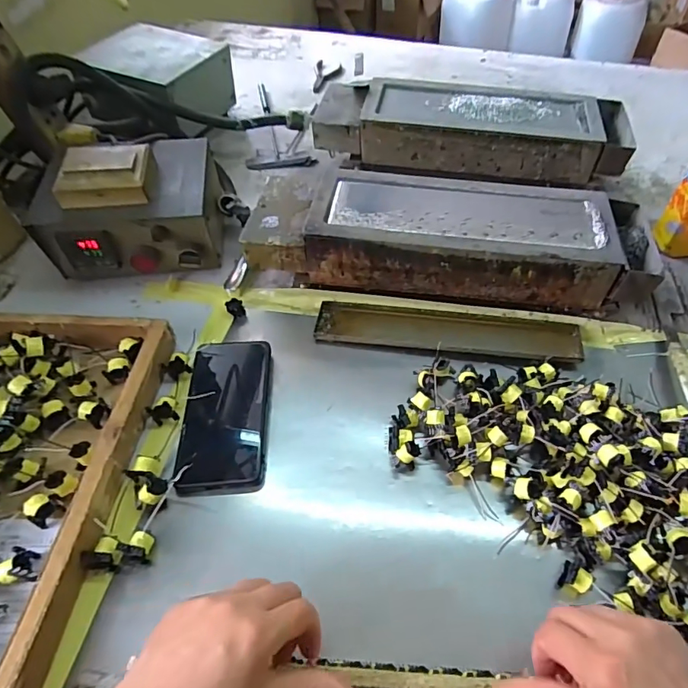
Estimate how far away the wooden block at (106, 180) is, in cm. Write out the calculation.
Edges: (54, 180), (146, 178)
True size: about 10.0 cm
Size in the image = sqrt((146 - 54)^2 + (180 - 178)^2) = 92 px
Focal length: about 470 px
Distance = focal length * true size / size in the image = 470 * 10.0 / 92 = 51.1 cm
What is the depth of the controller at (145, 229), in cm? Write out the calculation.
Edges: (21, 220), (218, 201)
True size: about 24.1 cm
Size in the image = sqrt((218 - 21)^2 + (220 - 201)^2) = 198 px
Distance = focal length * true size / size in the image = 470 * 24.1 / 198 = 57.2 cm
